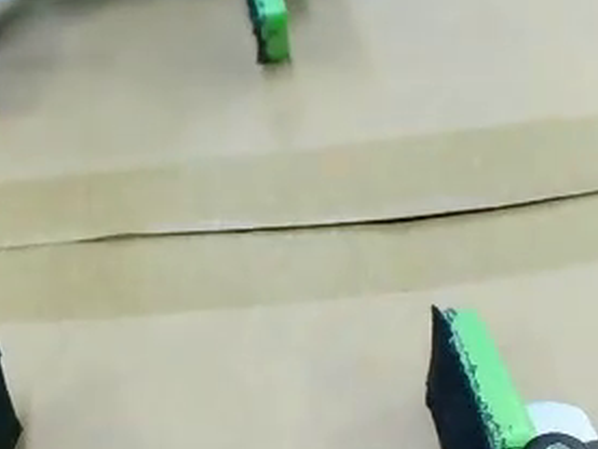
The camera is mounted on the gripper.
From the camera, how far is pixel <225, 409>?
Roughly 14.2cm
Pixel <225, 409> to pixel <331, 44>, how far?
Roughly 11.7cm
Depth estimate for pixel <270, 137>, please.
Roughly 20.1cm
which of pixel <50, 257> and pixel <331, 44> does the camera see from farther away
Pixel <331, 44>
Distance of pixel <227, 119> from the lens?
Roughly 20.8cm
